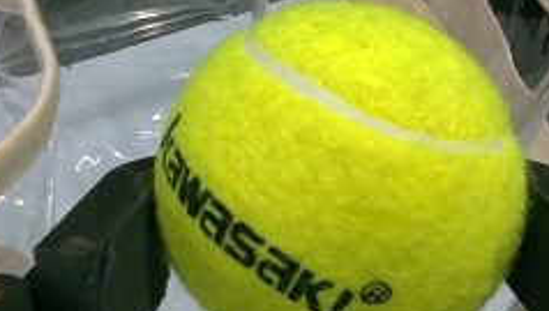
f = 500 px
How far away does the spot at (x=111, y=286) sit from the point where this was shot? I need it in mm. Approx. 69 mm
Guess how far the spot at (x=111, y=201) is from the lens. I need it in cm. Approx. 8.0 cm
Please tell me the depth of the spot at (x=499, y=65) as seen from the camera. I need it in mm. Approx. 201 mm
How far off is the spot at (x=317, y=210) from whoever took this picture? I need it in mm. Approx. 66 mm
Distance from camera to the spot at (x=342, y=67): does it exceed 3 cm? Yes
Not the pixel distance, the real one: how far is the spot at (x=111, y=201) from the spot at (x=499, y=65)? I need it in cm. Approx. 17.4 cm
